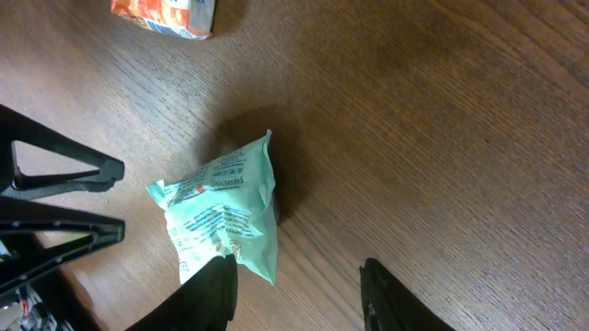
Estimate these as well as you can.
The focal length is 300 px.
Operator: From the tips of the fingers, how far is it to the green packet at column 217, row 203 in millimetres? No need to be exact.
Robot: About 93 millimeters from the green packet at column 217, row 203.
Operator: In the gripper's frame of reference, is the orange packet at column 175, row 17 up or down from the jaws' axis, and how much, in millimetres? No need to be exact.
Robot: Move 77 millimeters up.
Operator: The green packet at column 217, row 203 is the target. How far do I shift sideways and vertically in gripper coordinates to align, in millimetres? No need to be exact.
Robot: It's 44 millimeters left and 23 millimeters down in the gripper's frame.
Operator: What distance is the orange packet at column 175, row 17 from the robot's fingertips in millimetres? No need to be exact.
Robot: I estimate 162 millimeters.
